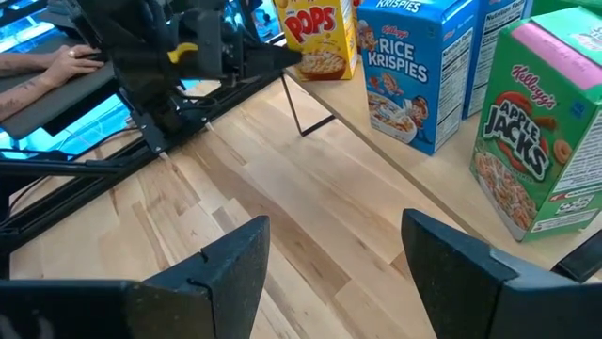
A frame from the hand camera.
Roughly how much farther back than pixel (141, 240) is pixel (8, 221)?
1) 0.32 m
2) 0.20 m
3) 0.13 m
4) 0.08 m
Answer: 4) 0.08 m
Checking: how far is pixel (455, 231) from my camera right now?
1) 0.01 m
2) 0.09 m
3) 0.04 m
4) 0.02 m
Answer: 2) 0.09 m
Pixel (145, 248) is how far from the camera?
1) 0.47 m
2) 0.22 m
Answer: 1) 0.47 m
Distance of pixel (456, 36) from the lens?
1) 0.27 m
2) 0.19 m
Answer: 2) 0.19 m
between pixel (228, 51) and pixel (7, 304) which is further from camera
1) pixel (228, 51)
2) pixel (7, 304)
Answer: 1) pixel (228, 51)
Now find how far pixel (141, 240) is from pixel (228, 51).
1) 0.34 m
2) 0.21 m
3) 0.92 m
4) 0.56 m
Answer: 1) 0.34 m
